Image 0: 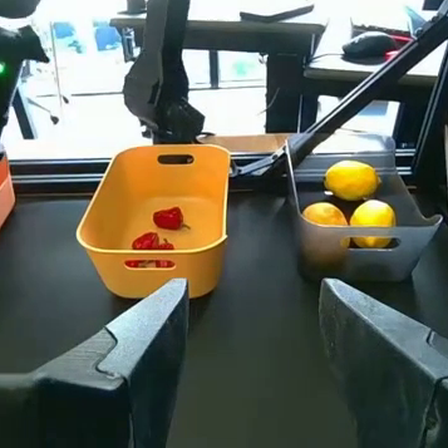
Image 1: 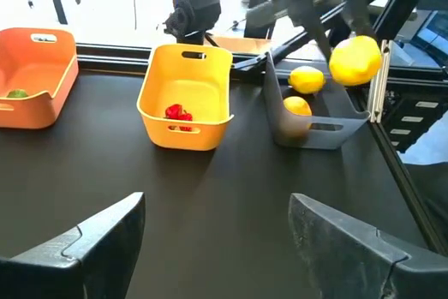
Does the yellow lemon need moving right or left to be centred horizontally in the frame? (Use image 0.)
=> Left
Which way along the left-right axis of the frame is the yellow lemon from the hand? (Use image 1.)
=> Right
